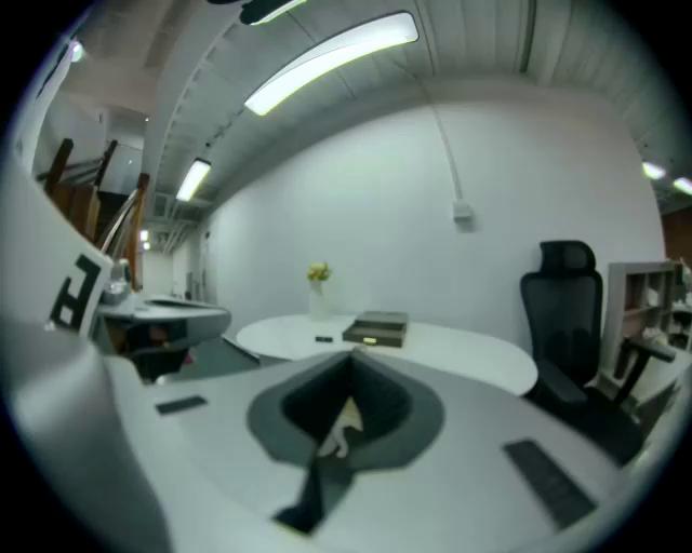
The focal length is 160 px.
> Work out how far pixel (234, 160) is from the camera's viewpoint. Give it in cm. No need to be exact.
182 centimeters or so.
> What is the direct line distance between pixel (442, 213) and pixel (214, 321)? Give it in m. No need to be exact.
0.97 meters or so.
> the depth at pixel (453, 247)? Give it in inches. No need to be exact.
Depth: 29 inches.
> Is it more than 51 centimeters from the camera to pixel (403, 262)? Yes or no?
Yes.
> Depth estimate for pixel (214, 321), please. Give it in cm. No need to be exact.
It's roughly 13 centimeters from the lens.
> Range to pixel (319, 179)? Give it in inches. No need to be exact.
47 inches, roughly.
